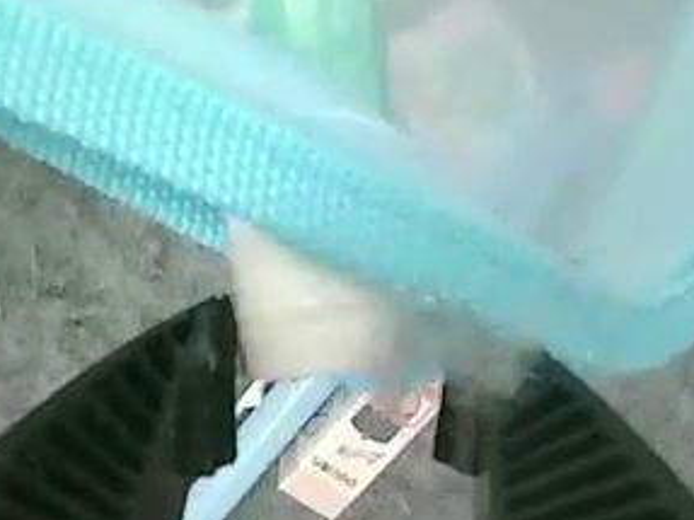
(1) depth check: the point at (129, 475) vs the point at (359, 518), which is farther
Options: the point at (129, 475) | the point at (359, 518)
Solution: the point at (359, 518)
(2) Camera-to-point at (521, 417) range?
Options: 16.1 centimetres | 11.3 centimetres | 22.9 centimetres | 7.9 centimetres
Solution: 11.3 centimetres
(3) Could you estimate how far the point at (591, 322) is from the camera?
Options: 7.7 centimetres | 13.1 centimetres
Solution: 13.1 centimetres
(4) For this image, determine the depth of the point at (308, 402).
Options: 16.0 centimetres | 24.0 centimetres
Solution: 24.0 centimetres
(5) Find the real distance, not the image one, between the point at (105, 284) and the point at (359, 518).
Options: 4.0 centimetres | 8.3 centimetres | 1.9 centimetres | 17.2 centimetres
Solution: 8.3 centimetres
